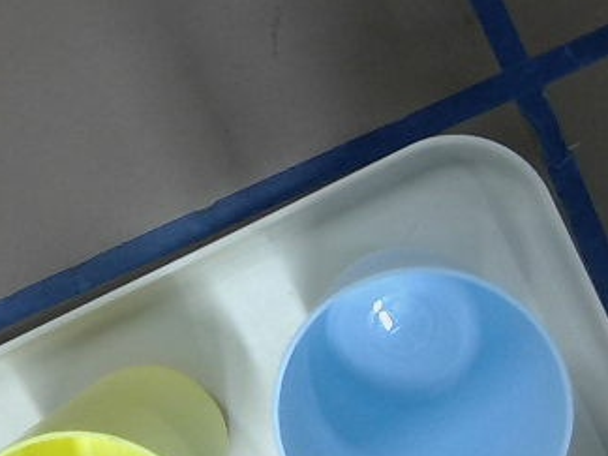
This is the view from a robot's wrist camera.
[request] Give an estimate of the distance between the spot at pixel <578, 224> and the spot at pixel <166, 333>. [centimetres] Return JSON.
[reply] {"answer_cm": 14.9}
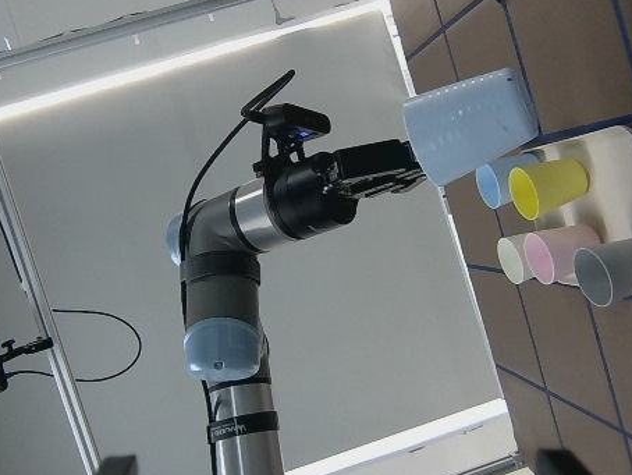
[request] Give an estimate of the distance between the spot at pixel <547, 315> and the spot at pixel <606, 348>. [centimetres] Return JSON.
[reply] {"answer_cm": 15.6}
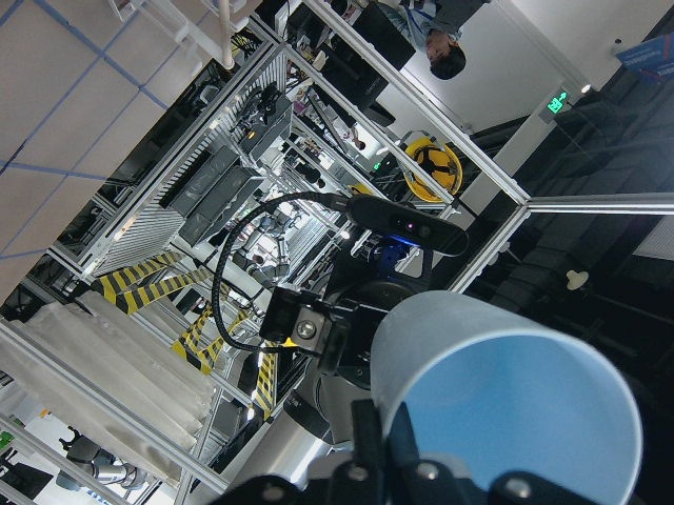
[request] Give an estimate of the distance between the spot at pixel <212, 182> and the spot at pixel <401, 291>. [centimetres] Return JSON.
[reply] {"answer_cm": 202.0}
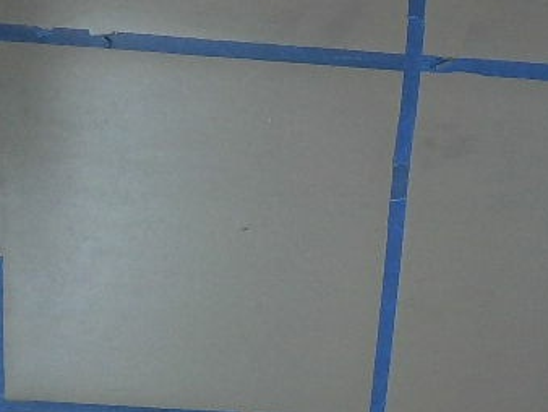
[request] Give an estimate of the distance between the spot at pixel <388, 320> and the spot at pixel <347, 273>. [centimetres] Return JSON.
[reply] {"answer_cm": 4.1}
